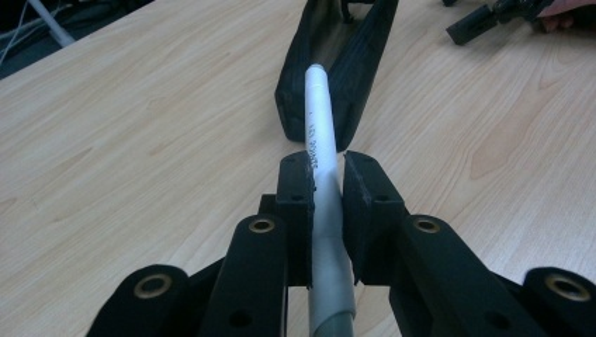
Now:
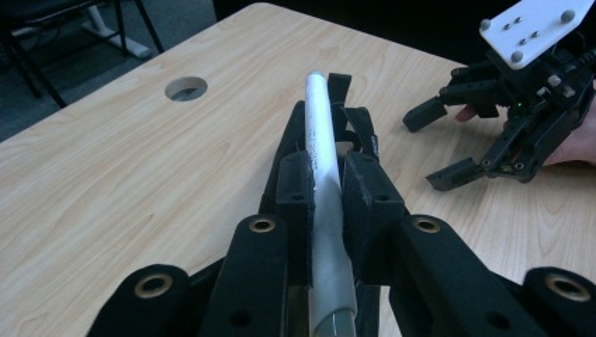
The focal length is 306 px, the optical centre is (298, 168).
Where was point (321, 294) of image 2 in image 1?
moved
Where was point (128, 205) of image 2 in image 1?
[214, 46]
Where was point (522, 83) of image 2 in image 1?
moved
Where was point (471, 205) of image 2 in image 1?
[485, 55]
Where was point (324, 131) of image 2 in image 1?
moved
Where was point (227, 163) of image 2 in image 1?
[285, 24]
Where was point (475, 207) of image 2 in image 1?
[489, 56]
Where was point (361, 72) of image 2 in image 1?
out of view
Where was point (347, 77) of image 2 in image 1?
out of view
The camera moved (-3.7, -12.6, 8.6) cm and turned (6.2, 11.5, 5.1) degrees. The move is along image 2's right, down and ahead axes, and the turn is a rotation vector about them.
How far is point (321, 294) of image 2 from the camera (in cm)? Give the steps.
In image 1: it moved, so can't triangulate
Depth by eye ~ 8.4 cm
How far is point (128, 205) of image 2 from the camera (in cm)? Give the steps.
In image 1: (214, 46)
Lens distortion: small
Corrected for the turn = (214, 46) rotated by (-6.2, -11.5, -5.1) degrees = (138, 86)
Parallax in y = 86 - 205 = -119 px
Pixels from centre = 86 - 168 = -82 px
Depth = (focal length * move down - pixels from centre * move ahead) / parallax = (306 * (-12.6) - (-82) * 8.6) / (-119) = (-3855.6 - (-705.2)) / (-119) = -3150.4 / (-119) = 26.5 cm
